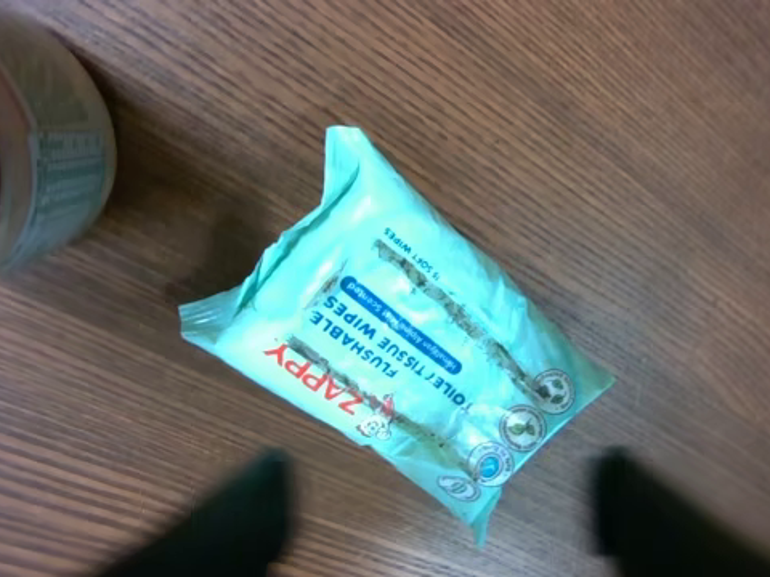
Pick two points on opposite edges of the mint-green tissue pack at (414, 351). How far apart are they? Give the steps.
Physical size ≈ 9.6 cm
Opposite edges: (279, 239), (534, 451)
Apparent size = √((534 - 279)² + (451 - 239)²) = 332 px
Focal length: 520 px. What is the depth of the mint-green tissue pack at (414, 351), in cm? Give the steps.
Distance from the camera = focal length × physical size / apparent size = 520 × 9.6 / 332 = 15.0 cm
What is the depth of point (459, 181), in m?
0.172
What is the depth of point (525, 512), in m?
0.219
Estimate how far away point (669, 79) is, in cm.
17.7
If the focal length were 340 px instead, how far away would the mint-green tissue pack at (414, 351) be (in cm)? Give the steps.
Distance from the camera = focal length × physical size / apparent size = 340 × 9.6 / 332 = 9.8 cm
